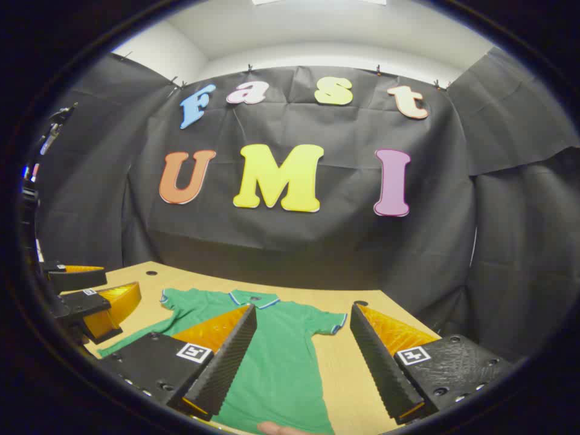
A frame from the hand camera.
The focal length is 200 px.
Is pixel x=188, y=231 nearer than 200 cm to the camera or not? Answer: Yes
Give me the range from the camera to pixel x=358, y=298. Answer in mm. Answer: 660 mm
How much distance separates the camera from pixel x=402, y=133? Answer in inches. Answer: 28.5 in
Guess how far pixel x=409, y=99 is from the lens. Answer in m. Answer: 0.728 m
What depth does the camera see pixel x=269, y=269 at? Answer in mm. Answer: 759 mm
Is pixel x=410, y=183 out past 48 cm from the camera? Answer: Yes
